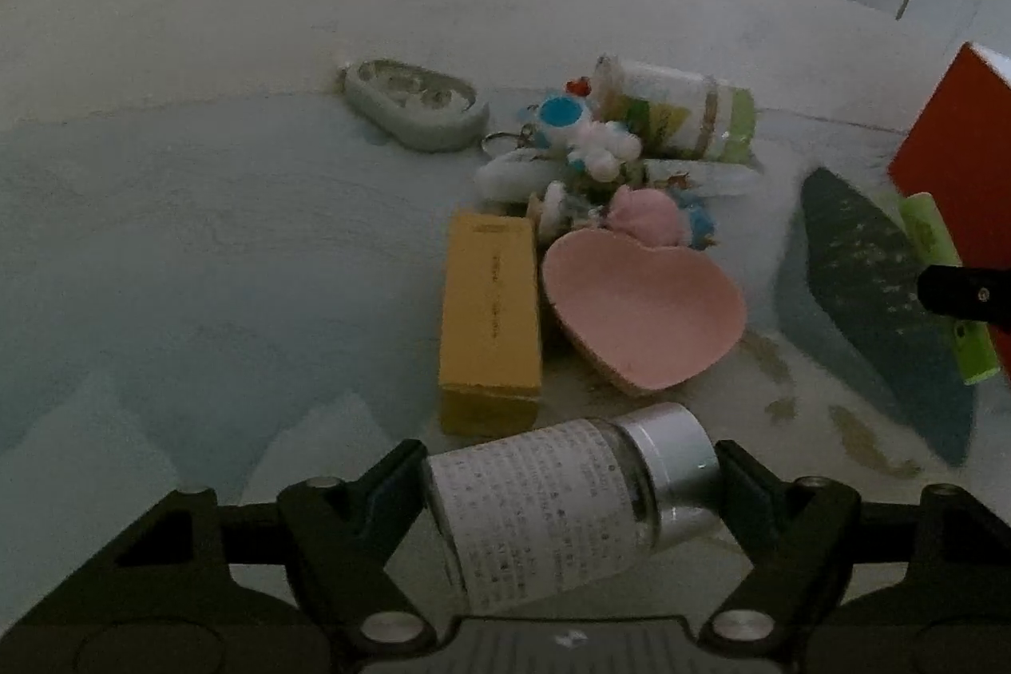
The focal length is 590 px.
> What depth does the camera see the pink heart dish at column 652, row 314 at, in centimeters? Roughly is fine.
About 21 cm.
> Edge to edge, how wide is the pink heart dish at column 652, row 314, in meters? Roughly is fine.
I'd put it at 0.07 m.
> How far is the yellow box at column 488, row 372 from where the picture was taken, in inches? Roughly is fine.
It's 7 in away.
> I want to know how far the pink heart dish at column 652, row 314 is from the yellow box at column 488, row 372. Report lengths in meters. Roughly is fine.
approx 0.07 m
